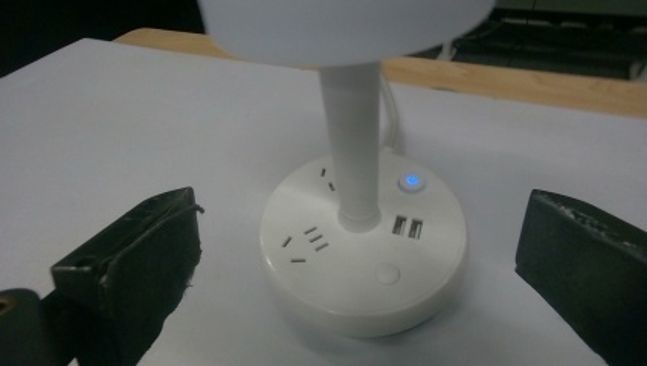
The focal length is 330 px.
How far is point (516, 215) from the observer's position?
0.213 meters

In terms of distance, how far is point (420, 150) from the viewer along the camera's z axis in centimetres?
26.4

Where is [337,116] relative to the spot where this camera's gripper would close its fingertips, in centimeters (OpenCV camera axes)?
(-0.3, -3.3, 1.9)

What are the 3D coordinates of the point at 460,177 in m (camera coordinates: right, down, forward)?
(0.100, -0.004, 0.240)

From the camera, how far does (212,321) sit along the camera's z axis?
0.185 m

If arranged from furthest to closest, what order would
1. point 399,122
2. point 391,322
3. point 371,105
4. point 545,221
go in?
point 399,122
point 391,322
point 371,105
point 545,221

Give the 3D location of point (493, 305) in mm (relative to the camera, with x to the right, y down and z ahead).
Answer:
(91, 66, 175)

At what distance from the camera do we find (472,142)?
0.265 m

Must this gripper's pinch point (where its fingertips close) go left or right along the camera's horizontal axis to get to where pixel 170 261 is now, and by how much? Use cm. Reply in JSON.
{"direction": "left", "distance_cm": 4.3}

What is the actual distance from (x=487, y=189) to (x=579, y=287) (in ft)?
0.562

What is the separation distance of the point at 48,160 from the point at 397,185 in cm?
31.5

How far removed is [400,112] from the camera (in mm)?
302

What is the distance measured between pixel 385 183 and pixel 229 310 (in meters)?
0.117

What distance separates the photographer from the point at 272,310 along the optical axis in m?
0.185

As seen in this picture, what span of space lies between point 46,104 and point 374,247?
0.417 metres

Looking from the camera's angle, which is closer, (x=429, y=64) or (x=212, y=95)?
(x=212, y=95)

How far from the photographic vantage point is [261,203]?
241 millimetres

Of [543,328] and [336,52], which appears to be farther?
[543,328]

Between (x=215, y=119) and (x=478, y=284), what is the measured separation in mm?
264

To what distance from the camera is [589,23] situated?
128.7 centimetres

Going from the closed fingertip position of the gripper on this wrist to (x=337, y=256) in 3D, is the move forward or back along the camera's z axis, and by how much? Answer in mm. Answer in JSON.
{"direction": "forward", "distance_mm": 59}

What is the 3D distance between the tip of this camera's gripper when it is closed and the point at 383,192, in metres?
0.090

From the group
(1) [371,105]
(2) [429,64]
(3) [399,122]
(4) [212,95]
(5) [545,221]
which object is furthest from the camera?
(2) [429,64]

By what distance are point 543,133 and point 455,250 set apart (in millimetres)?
165

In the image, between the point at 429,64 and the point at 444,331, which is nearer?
the point at 444,331

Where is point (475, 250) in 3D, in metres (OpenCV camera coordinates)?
(0.092, 0.041, 0.199)

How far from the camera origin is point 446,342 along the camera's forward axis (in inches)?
6.49
